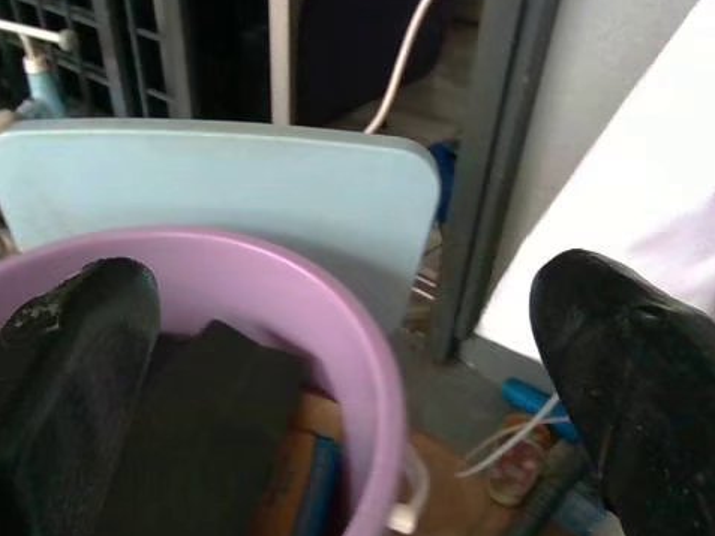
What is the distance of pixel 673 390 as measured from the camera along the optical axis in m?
0.070

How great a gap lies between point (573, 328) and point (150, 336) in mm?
67

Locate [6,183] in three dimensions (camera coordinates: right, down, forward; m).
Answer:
(-0.298, -0.072, 0.497)

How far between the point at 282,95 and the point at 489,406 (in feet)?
2.497

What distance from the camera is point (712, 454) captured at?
0.212ft

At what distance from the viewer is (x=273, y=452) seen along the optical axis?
1.341ft

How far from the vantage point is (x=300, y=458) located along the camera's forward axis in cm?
44.6

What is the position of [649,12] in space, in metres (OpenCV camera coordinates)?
(0.344, -0.302, 0.736)

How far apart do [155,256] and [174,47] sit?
897 millimetres

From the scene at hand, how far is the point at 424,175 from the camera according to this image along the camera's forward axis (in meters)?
0.468

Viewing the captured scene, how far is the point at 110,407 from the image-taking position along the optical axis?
0.080m

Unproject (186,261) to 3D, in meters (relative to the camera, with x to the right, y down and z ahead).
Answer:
(-0.134, -0.005, 0.470)

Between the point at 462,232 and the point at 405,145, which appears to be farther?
the point at 462,232

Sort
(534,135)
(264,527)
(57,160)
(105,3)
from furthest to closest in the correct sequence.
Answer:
(105,3) > (534,135) > (57,160) > (264,527)

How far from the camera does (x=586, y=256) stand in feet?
0.324

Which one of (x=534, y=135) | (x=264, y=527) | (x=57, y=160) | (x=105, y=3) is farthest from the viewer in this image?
(x=105, y=3)

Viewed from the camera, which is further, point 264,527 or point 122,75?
point 122,75

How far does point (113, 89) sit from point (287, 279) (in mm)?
1125

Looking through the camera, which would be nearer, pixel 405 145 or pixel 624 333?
pixel 624 333

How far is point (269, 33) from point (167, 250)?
0.932 metres

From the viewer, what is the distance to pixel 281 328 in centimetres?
46.3

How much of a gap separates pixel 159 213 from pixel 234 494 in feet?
0.786

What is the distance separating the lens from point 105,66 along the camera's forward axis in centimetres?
132.2
